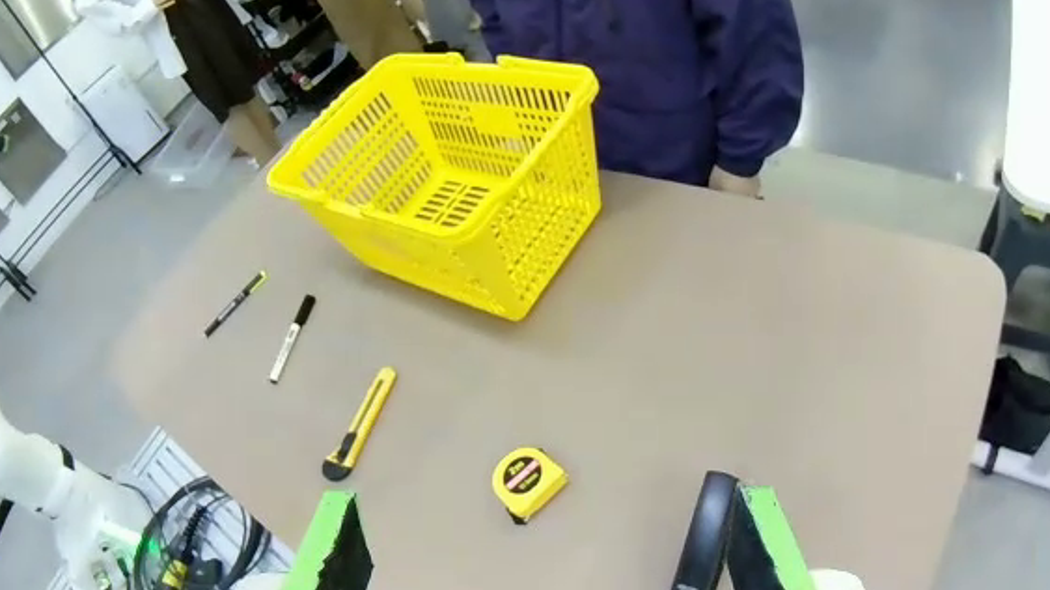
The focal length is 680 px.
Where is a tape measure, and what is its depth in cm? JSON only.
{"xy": [528, 477], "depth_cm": 61.2}
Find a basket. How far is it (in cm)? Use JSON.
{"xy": [450, 168], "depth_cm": 95.4}
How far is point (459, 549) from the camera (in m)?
0.610
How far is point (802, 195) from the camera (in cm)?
196.1
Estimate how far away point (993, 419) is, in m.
1.269
